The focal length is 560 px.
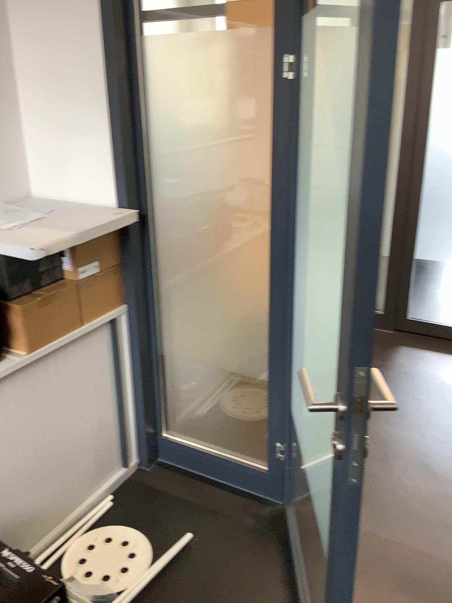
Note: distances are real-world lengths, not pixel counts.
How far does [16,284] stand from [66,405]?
505 mm

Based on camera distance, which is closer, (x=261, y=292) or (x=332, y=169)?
(x=332, y=169)

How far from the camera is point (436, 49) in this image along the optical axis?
10.2 ft

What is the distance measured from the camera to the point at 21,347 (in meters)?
1.79

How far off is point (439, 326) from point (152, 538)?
232 centimetres

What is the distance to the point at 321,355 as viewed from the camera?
109 centimetres

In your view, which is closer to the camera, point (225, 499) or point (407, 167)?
point (225, 499)

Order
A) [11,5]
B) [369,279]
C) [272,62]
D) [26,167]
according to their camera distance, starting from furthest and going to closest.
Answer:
[26,167], [11,5], [272,62], [369,279]

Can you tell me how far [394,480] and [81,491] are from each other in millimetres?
1284

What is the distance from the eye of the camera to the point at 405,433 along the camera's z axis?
265 centimetres

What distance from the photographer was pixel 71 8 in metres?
1.88

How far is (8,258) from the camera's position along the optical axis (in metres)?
1.79

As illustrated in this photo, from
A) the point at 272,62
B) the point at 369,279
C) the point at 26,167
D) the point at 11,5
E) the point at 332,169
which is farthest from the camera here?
the point at 26,167

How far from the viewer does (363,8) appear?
79cm

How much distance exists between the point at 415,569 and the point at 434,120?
2.44 m

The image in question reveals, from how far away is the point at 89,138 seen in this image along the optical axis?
2.03m

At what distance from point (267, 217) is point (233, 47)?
56 centimetres

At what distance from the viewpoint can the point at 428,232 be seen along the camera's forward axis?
348 centimetres

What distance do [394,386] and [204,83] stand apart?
1.95 meters

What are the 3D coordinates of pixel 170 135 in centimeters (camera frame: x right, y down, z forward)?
(-20, -60, 199)

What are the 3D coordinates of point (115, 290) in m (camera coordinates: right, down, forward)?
(-0.43, -0.04, 2.14)

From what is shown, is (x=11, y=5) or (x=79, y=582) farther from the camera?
(x=11, y=5)

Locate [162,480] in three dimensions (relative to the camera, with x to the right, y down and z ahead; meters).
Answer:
(-0.27, 0.77, 2.39)
